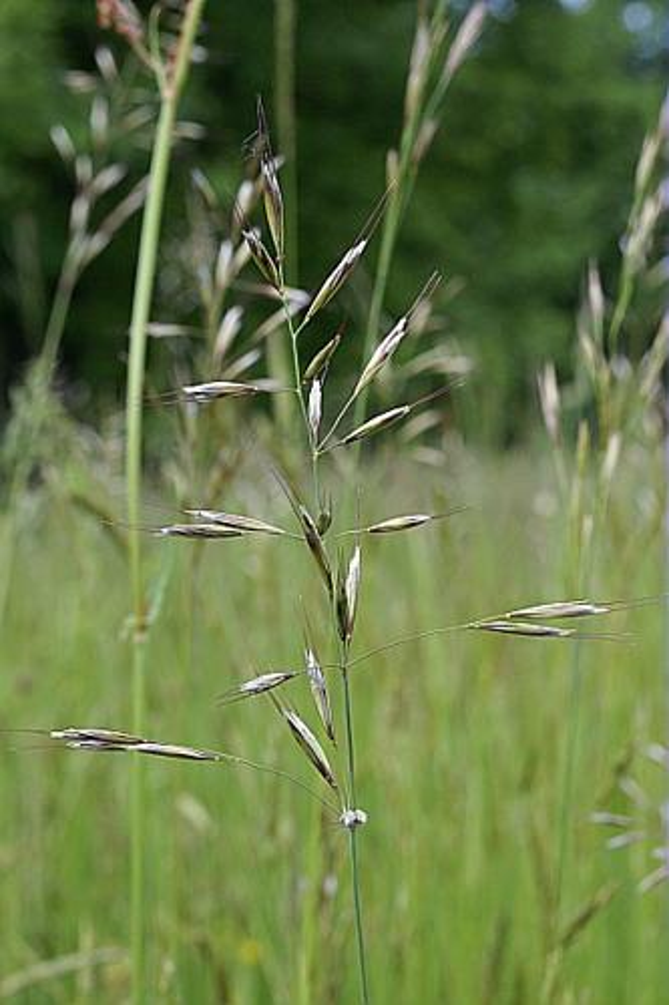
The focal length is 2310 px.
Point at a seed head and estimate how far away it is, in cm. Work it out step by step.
Pixel: (236, 521)
Edges: (185, 511), (284, 531)
Size in pixels = √((284 - 185)² + (531 - 511)²) = 101 px
Physical size ≈ 1.5 cm
Depth = focal length × physical size / size in pixels = 2310 × 1.5 / 101 = 34.3 cm
